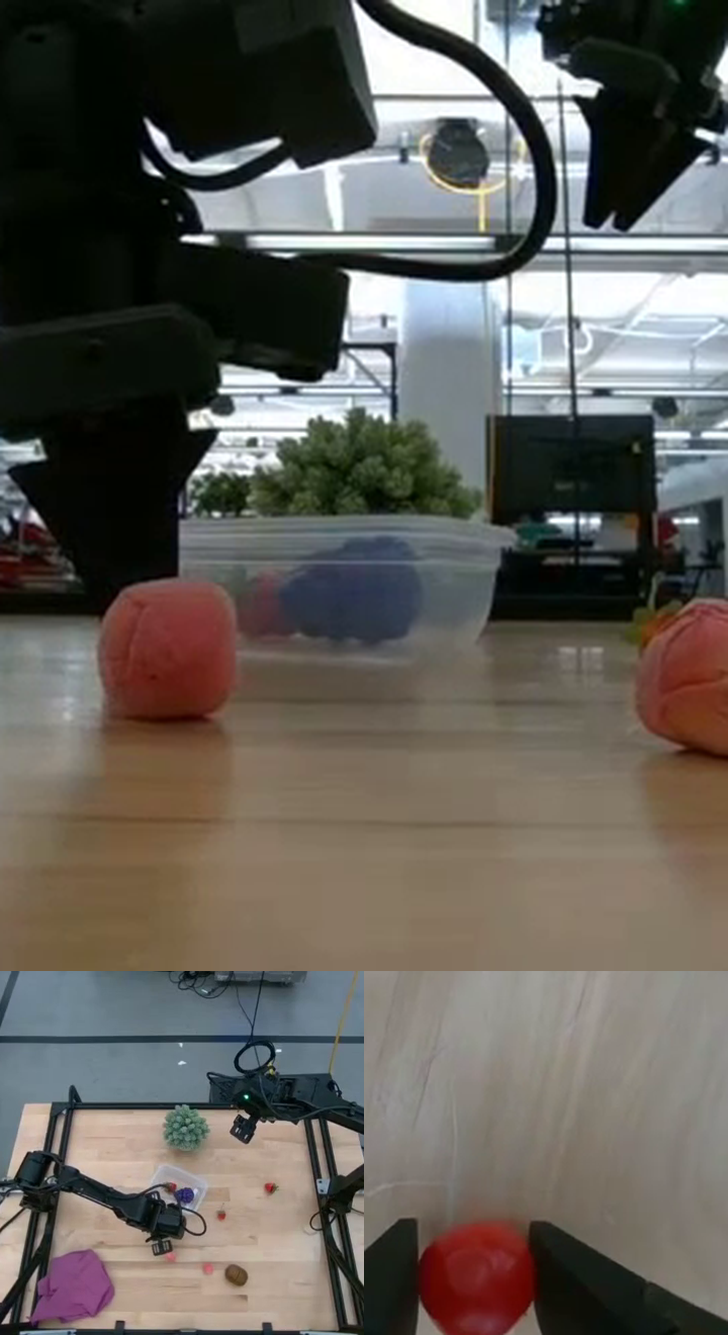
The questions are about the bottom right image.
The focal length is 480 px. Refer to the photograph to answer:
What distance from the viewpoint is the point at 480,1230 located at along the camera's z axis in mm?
100

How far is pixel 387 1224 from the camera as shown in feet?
0.356

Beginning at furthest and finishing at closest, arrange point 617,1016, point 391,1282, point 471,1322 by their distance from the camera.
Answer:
point 617,1016 → point 471,1322 → point 391,1282

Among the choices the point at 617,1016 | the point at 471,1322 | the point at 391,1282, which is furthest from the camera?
the point at 617,1016

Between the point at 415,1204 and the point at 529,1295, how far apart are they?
0.110 ft

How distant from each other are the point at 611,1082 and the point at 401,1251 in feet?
0.196

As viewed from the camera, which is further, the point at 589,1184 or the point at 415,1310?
the point at 589,1184

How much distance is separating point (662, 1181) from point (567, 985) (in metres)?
0.049

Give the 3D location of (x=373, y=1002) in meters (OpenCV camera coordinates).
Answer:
(-0.039, -0.034, 0.104)

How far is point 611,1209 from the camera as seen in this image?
11.5cm

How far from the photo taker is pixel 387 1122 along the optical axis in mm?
107

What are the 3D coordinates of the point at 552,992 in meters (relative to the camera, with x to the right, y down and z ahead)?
(0.001, -0.035, 0.109)

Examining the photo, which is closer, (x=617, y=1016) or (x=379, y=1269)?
(x=379, y=1269)

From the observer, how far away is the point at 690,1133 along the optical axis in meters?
0.116

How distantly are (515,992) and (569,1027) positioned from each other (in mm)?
14

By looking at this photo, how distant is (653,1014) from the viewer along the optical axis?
0.370ft

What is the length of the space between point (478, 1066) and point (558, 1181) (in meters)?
0.032

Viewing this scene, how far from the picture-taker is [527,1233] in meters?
0.113

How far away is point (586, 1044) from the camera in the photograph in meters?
0.111

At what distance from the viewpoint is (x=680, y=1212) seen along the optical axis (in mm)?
118

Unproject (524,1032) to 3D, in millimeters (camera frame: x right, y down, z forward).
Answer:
(-5, -27, 109)

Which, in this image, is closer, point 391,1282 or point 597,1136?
point 391,1282
